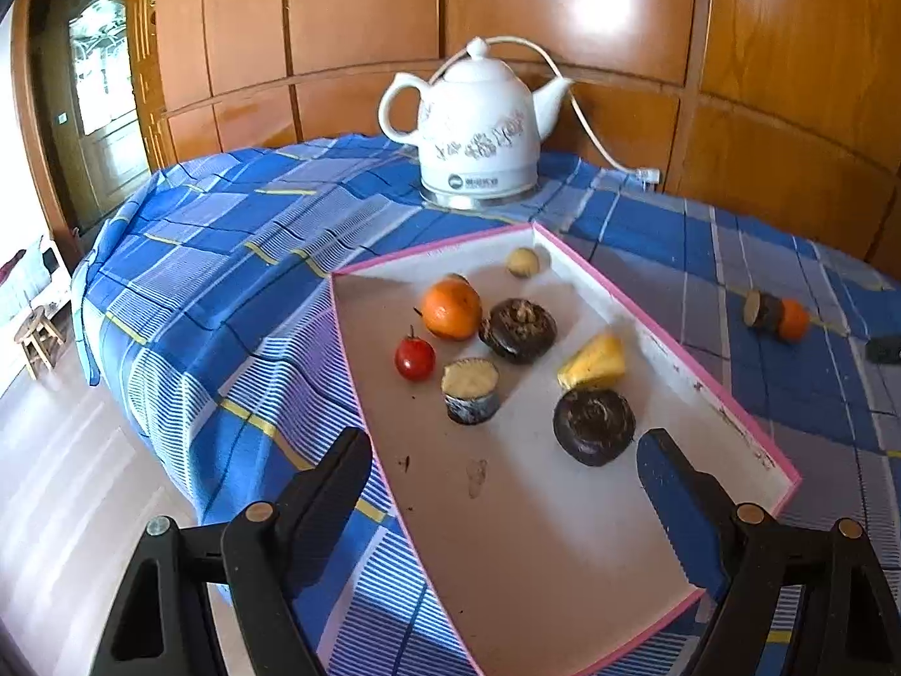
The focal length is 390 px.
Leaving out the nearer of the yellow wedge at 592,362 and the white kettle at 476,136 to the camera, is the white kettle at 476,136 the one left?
yes
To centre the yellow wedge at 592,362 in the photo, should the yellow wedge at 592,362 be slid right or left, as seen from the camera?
left
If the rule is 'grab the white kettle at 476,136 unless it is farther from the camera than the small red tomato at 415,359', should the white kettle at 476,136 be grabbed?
no
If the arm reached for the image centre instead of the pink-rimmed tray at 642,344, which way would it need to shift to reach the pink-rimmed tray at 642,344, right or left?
right
